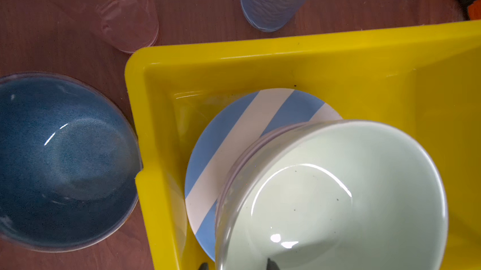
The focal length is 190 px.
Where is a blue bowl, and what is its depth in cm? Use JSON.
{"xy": [57, 165], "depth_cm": 21.4}
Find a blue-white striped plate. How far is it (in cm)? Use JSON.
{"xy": [269, 109], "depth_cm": 19.8}
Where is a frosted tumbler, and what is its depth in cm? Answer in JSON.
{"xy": [114, 10], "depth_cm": 13.8}
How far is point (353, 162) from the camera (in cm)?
13.2
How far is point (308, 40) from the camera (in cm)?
15.2
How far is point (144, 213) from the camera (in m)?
0.146
